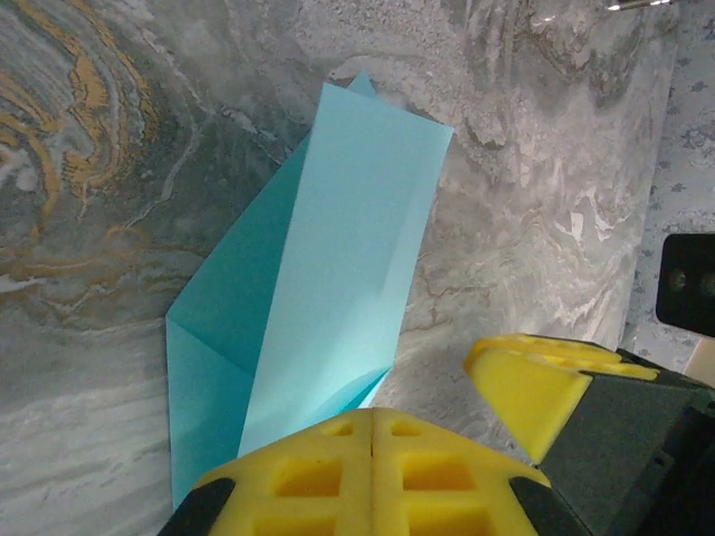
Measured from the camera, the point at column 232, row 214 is 12.1 cm away.
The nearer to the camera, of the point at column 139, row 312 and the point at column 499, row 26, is the point at column 139, row 312.
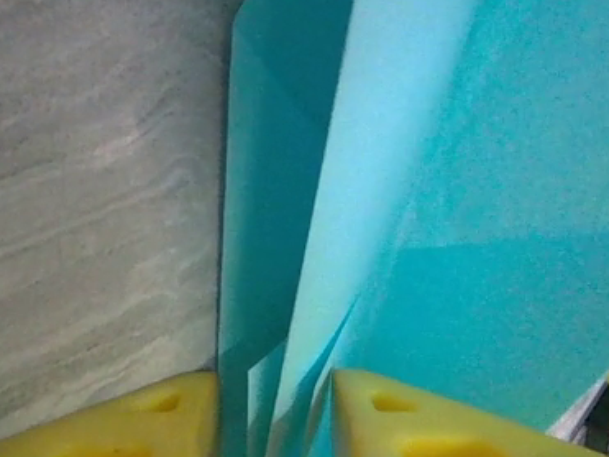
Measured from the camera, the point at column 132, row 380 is 8.2 cm away.
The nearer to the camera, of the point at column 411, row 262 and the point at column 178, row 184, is the point at column 178, row 184.
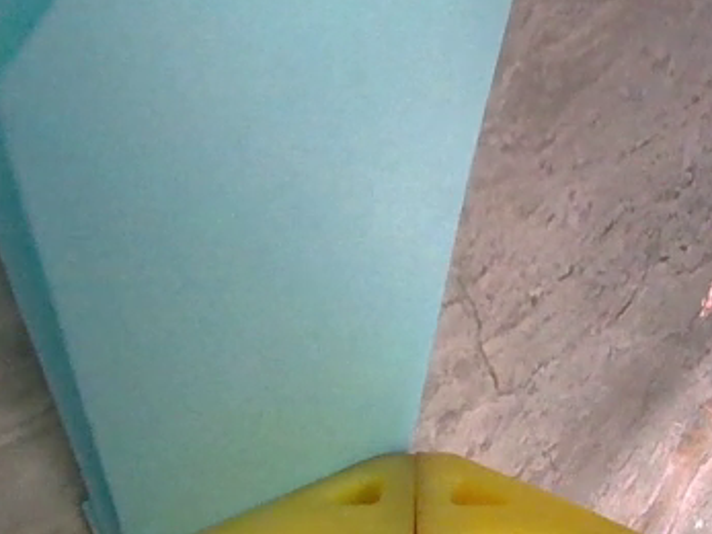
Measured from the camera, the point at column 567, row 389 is 12.1 cm away.
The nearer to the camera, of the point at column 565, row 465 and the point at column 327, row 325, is the point at column 327, row 325.
